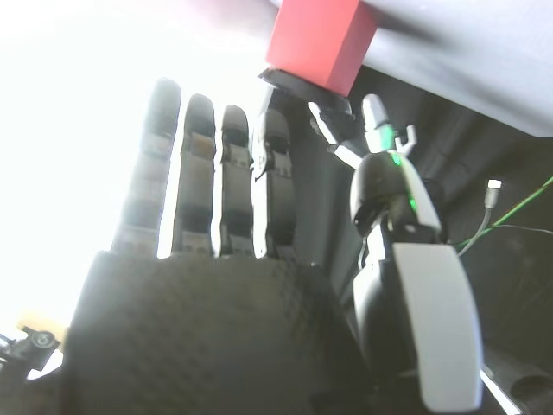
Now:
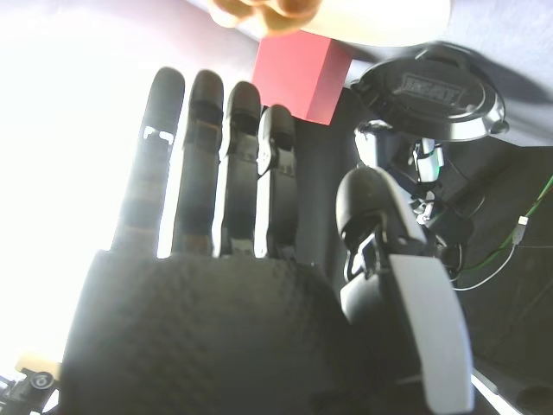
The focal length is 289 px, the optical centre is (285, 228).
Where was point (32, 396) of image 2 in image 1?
[33, 353]
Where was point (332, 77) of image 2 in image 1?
[355, 44]
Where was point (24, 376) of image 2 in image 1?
[25, 335]
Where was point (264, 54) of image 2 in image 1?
[286, 15]
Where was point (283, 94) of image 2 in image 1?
[303, 59]
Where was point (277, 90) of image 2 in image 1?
[297, 54]
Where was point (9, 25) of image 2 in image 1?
out of view
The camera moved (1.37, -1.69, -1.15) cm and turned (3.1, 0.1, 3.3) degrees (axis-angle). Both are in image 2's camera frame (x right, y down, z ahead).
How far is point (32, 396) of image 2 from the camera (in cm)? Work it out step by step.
In image 1: (33, 353)
Lens distortion: too large to triangulate
Depth by eye ≈ 30.9 cm
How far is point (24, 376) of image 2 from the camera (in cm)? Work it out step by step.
In image 1: (25, 335)
Lens distortion: too large to triangulate
Depth by eye ≈ 32.5 cm
